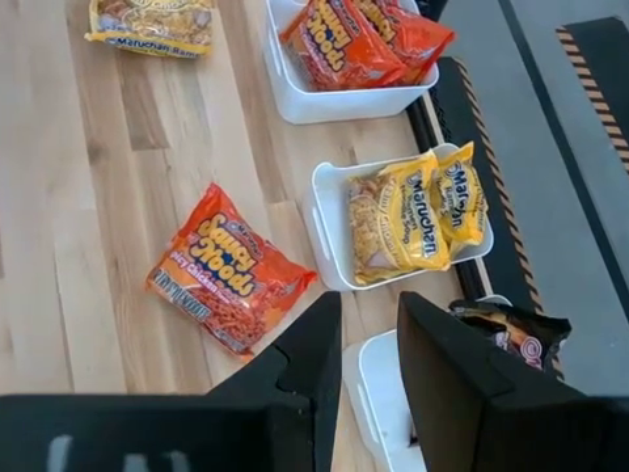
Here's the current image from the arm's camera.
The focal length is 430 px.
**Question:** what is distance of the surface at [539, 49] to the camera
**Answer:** 75.5 inches

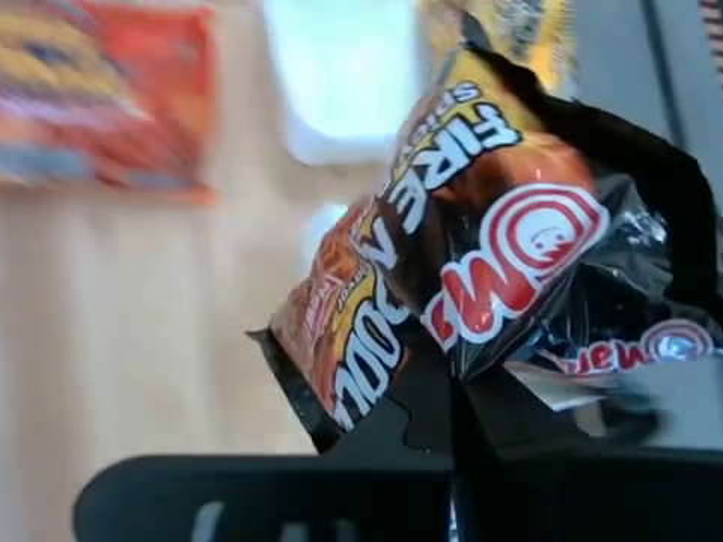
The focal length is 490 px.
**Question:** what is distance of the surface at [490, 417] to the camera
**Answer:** 2.7 inches

